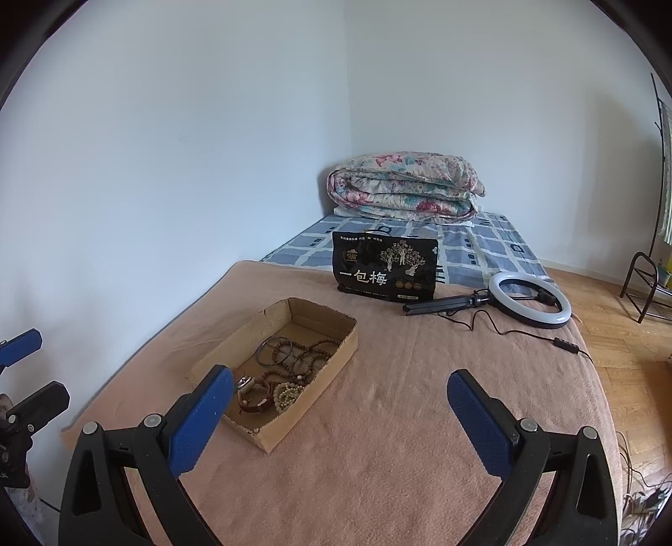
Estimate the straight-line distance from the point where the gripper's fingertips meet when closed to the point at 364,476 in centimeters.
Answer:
23.1

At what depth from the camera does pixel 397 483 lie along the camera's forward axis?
0.243 metres

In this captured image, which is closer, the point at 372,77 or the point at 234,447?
the point at 234,447

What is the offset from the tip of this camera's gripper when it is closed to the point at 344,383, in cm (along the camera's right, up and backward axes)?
(1.0, -10.8, -26.4)

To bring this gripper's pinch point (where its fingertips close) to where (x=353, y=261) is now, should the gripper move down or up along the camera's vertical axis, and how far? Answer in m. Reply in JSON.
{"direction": "up", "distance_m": 0.104}

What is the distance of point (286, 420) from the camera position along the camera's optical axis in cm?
29.8

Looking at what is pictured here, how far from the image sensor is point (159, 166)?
1.442 feet

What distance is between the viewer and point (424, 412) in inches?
13.05

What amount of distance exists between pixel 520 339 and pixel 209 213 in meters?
0.818

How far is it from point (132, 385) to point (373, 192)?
115.5cm

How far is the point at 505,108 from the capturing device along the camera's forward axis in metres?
0.996

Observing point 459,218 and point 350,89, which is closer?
point 459,218

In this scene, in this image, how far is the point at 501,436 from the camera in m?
0.061

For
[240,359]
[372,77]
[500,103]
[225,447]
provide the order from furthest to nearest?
[372,77] → [500,103] → [240,359] → [225,447]

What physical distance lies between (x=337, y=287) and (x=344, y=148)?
1131 millimetres

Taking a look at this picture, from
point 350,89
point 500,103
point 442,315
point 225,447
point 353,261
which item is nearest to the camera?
point 225,447

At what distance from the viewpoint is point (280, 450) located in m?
0.292

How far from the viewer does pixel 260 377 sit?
403 millimetres

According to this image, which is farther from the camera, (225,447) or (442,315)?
(442,315)

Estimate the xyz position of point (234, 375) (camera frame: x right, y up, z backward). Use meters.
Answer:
(-0.178, -0.144, -0.404)

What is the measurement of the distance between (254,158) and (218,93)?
0.881 feet

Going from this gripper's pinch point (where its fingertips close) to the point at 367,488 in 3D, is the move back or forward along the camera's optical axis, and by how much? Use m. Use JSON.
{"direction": "forward", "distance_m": 0.113}

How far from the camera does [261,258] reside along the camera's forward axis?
0.880m

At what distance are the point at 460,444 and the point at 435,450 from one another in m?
0.036

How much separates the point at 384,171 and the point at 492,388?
0.988 metres

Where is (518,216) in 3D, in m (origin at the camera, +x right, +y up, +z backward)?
(1.154, 0.478, -1.305)

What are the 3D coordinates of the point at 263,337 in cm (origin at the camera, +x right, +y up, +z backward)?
(-14.0, -8.7, -47.2)
